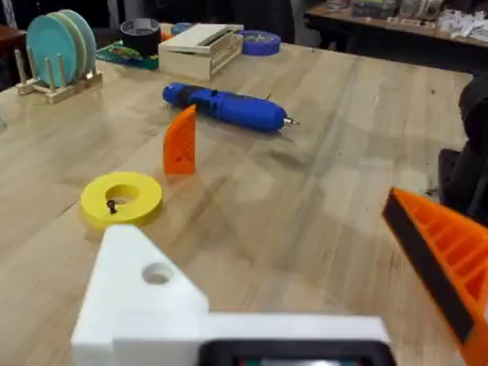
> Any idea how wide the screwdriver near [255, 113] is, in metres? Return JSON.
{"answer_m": 0.05}
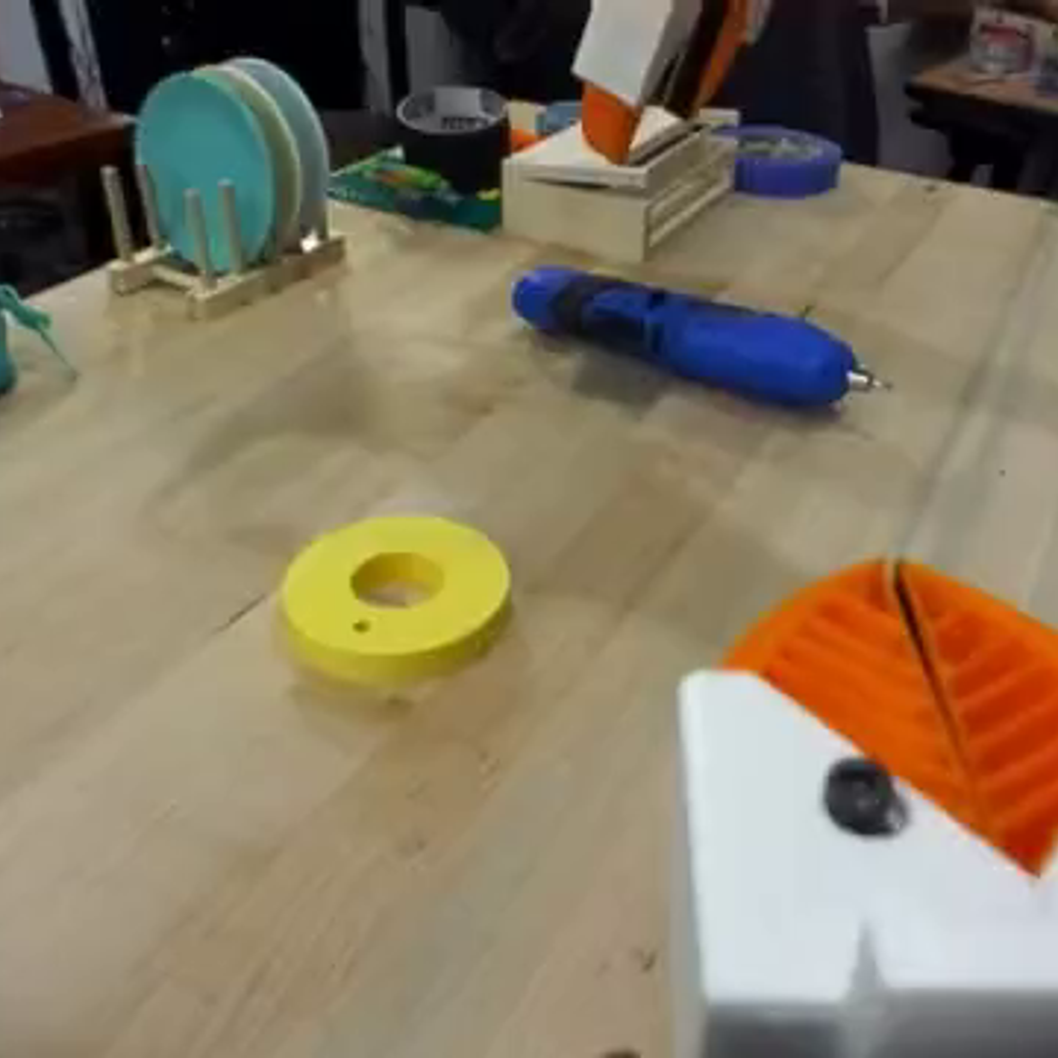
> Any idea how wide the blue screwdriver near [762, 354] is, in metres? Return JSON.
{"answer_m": 0.04}
